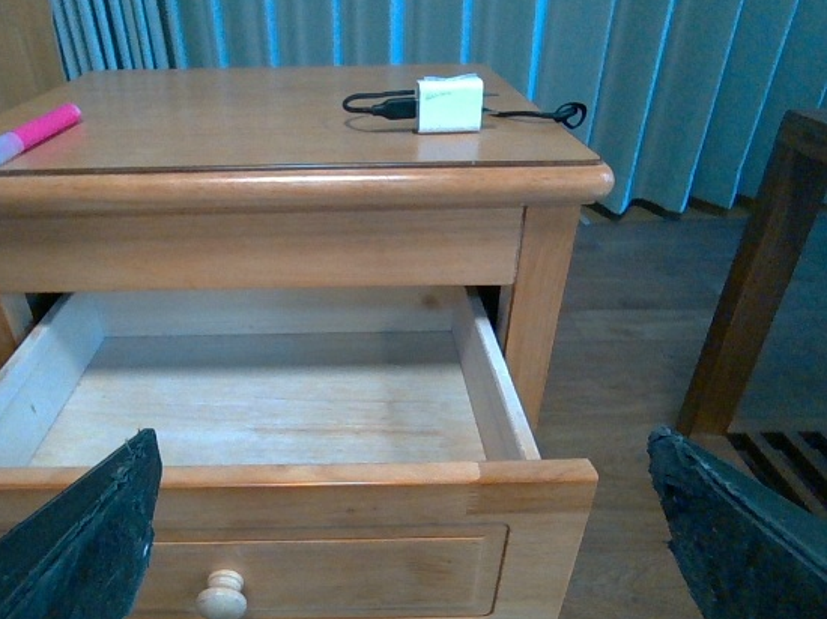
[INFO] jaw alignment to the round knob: 6.9 cm to the left, 20.1 cm down
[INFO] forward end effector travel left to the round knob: 10.8 cm
